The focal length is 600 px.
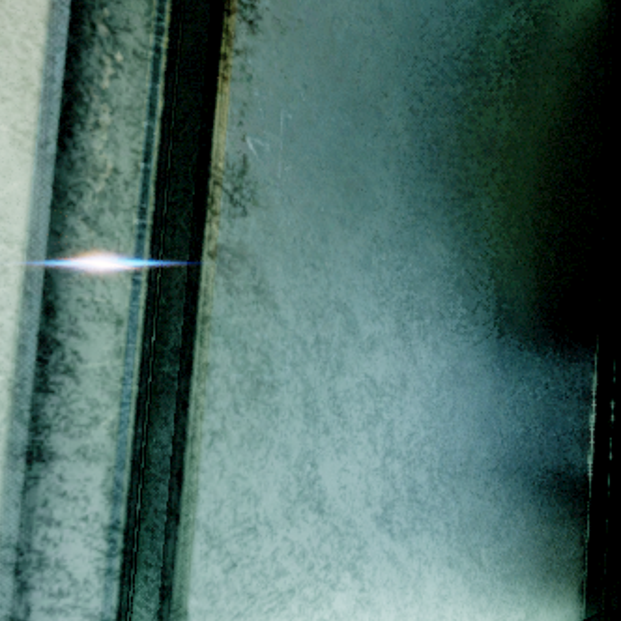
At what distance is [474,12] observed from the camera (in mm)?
1708

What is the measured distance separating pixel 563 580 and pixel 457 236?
1268 mm

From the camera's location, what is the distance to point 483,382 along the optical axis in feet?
5.53

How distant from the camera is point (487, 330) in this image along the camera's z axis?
1702mm

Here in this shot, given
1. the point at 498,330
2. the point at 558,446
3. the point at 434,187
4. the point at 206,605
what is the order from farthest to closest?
the point at 558,446 → the point at 498,330 → the point at 434,187 → the point at 206,605

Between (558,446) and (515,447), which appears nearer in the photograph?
(515,447)

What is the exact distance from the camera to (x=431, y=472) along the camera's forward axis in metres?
1.54

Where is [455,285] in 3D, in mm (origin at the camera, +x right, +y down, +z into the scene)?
(410, -66, 1622)

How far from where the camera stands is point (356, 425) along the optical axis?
1.39 metres

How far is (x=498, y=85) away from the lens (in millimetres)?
1770

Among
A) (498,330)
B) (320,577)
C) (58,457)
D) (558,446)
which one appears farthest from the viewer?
(558,446)

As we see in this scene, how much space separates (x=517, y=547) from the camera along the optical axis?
176 centimetres

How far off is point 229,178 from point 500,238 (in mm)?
903

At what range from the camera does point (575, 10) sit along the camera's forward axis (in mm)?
2057

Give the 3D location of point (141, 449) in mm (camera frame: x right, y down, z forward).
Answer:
(-292, 253, 1102)

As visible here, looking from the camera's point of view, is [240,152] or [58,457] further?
[240,152]

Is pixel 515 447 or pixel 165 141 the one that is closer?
pixel 165 141

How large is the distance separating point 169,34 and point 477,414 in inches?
47.0

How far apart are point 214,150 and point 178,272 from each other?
0.24 m

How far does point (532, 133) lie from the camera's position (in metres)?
1.87

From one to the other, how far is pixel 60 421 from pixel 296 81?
82cm

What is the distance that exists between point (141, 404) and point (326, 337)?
43 cm

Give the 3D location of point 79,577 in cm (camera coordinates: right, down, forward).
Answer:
(-39, 46, 106)
